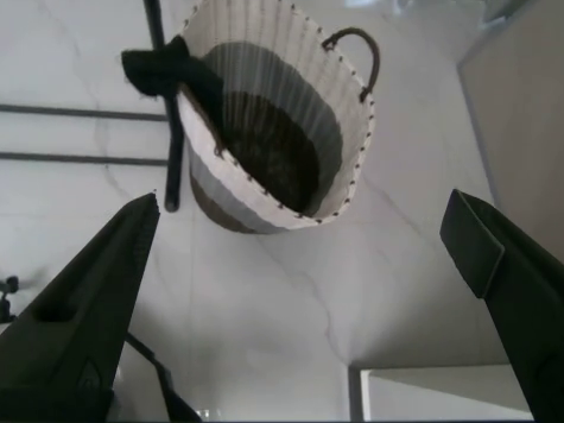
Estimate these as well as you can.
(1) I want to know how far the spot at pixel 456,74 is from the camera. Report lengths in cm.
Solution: About 139.8 cm from the camera.
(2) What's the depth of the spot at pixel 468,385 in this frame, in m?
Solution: It's about 0.713 m away.
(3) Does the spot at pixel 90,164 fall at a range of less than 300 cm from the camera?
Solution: Yes
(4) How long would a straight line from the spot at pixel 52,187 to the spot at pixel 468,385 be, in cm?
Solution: I get 107.1 cm.
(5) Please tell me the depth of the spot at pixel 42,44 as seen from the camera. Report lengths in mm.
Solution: The depth is 1123 mm.
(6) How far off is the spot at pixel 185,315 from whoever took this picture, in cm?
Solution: It's 97.6 cm away.
